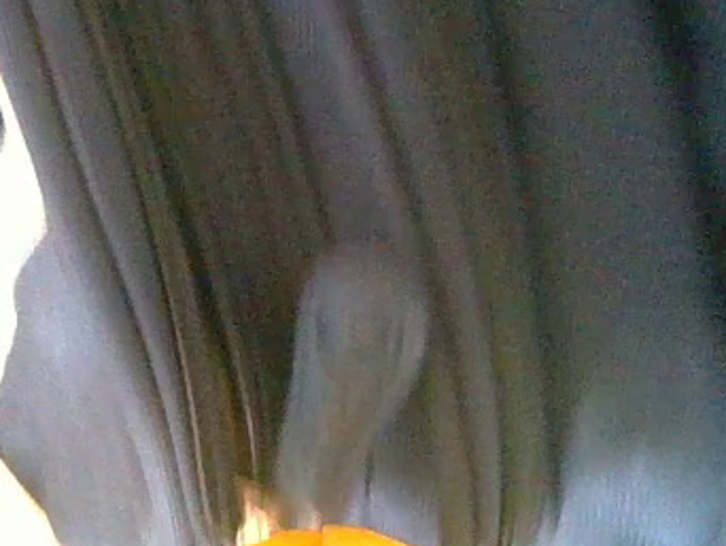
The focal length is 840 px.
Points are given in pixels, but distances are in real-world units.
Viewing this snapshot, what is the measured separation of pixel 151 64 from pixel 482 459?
72 millimetres

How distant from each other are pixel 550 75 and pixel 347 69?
1.12 inches

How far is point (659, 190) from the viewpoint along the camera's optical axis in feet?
0.396

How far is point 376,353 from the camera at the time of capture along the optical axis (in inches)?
4.41

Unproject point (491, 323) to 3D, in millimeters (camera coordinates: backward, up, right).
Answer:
(-118, -7, 18)

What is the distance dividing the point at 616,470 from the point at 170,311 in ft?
0.237

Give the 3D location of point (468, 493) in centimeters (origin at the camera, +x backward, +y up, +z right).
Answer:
(-12.3, -3.2, 1.5)

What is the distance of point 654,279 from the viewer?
124 millimetres

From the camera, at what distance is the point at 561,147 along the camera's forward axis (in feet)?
0.388

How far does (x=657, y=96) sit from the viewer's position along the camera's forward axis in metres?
0.117

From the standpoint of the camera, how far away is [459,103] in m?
0.113

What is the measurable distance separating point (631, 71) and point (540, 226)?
0.024 meters

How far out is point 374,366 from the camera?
0.113m

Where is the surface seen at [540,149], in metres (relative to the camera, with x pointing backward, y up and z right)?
(-0.118, 0.017, 0.024)

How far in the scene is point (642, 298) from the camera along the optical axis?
124mm

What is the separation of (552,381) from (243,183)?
0.175 feet

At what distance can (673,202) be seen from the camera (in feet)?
0.398
